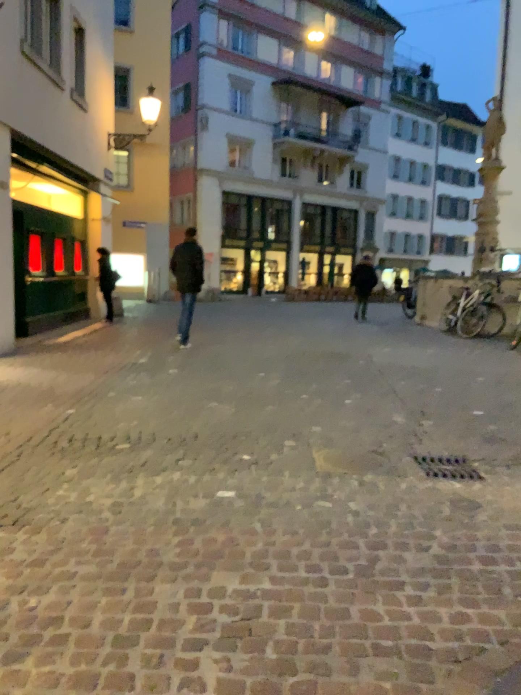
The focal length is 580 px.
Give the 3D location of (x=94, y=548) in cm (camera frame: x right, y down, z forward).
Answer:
(-75, 95, 263)

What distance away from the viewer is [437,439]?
4.38 meters

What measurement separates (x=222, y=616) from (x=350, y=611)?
48 cm

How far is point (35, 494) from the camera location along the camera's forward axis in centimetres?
328

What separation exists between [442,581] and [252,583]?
2.56 ft

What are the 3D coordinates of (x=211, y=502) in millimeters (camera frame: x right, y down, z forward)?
(-261, 888, 3162)

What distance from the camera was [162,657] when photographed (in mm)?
1912

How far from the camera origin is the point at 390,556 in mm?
2572

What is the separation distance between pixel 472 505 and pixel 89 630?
208cm

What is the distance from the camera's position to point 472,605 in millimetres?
2203

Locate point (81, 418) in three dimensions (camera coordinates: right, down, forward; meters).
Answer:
(-1.48, 0.65, 4.82)

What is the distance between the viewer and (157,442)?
421 centimetres

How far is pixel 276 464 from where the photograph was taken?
3793mm

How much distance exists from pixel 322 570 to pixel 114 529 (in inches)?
41.3

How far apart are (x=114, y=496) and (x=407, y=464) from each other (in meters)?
1.89

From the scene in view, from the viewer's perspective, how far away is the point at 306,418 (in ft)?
16.1

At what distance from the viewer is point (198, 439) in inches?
169
